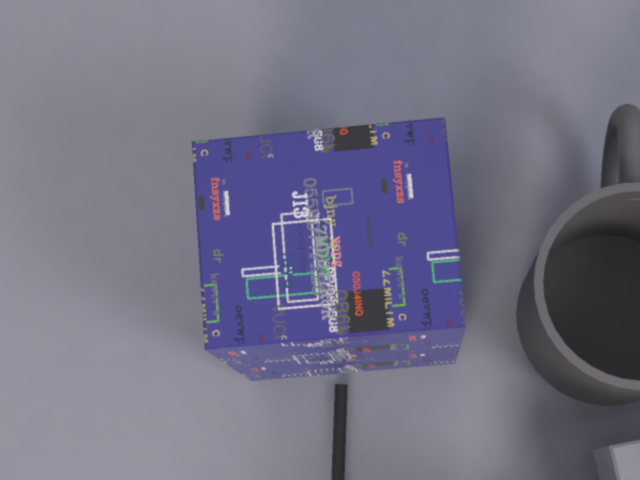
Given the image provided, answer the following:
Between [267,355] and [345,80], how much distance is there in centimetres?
15.1

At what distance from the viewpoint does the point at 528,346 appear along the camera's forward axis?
0.502 meters

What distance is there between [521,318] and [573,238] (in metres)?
0.040

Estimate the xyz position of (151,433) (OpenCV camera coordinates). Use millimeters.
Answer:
(-66, 76, 525)

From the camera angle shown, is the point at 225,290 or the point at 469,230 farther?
the point at 469,230

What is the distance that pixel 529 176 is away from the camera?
0.534 m

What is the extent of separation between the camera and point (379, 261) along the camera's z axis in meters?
0.411

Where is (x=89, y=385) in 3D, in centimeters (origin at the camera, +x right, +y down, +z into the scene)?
(-9.1, 5.8, 53.1)

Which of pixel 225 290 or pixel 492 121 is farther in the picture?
pixel 492 121

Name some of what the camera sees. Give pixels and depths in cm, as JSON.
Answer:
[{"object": "box", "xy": [329, 250], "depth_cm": 41.3}]

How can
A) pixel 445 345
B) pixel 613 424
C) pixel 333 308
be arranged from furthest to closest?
pixel 613 424 → pixel 445 345 → pixel 333 308

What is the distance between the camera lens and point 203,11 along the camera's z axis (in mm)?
556

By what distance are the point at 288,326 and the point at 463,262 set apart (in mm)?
138

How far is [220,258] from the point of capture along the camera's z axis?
0.415m

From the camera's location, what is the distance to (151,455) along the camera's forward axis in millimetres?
524

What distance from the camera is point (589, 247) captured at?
52.3cm

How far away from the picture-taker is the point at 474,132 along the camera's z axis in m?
0.539

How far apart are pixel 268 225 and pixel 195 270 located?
12.7 centimetres
